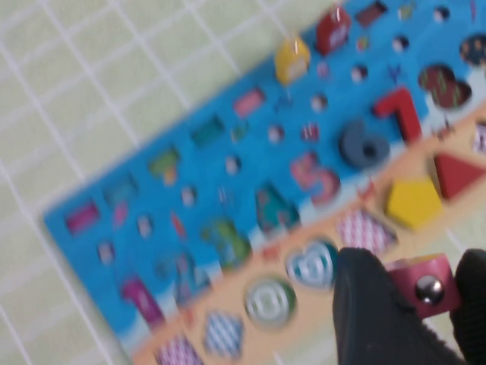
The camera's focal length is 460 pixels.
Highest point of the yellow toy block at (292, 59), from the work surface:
3.4 centimeters
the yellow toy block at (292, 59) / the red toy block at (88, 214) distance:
18.3 centimeters
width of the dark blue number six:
3.4 centimeters
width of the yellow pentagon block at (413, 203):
3.6 centimeters
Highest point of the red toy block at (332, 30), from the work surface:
3.6 centimeters
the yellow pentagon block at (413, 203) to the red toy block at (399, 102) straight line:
7.2 centimeters
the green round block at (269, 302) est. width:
3.5 centimeters
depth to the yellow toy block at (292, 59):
32.2 centimeters
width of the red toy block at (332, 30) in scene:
3.2 centimeters
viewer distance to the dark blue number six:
32.2 centimeters
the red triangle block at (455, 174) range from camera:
31.6 centimeters
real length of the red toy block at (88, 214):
2.5 centimeters
